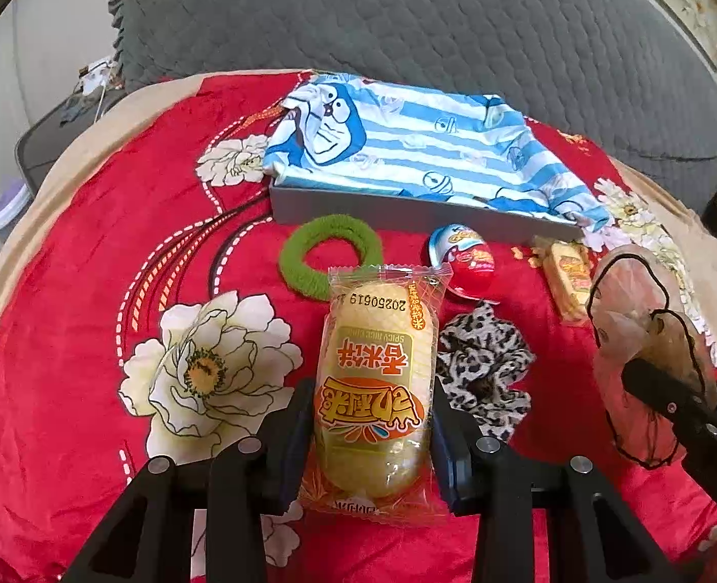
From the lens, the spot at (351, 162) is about 32 centimetres away.
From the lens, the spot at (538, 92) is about 54 centimetres away.
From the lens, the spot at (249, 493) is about 6 centimetres away.
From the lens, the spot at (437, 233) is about 25 centimetres away.
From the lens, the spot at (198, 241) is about 22 centimetres away.
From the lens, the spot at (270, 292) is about 22 centimetres away.
